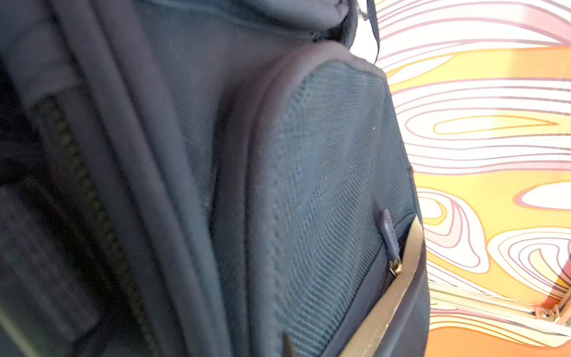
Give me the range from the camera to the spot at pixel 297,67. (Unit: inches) 3.5 in
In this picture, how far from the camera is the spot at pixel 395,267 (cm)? 20.9 cm
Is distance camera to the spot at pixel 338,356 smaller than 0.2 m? yep
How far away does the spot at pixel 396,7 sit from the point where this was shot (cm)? 48.3 cm
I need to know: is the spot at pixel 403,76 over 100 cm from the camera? nope
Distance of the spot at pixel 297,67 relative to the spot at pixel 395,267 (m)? 0.155 m
